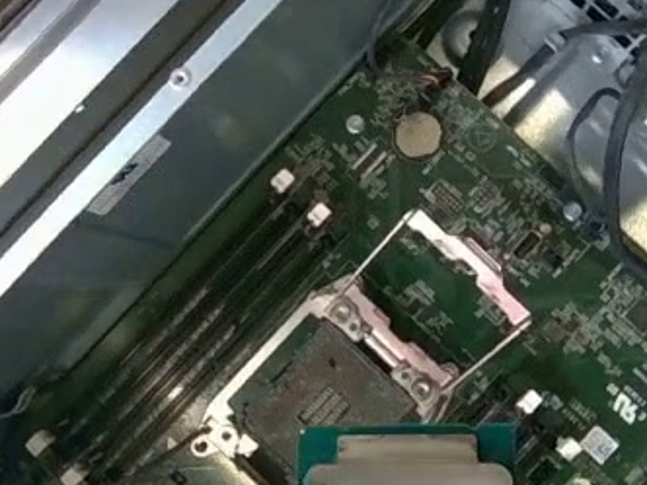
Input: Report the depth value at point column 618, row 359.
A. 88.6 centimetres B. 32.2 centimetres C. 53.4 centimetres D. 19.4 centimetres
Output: B. 32.2 centimetres
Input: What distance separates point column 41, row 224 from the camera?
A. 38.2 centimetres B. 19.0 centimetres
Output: B. 19.0 centimetres
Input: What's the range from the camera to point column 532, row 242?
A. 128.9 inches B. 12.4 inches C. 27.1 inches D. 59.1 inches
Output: B. 12.4 inches
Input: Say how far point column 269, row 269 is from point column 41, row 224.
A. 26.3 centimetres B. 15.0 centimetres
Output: B. 15.0 centimetres
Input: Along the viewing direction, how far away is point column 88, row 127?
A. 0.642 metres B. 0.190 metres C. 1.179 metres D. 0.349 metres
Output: B. 0.190 metres
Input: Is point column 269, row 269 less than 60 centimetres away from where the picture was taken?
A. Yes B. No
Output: A. Yes
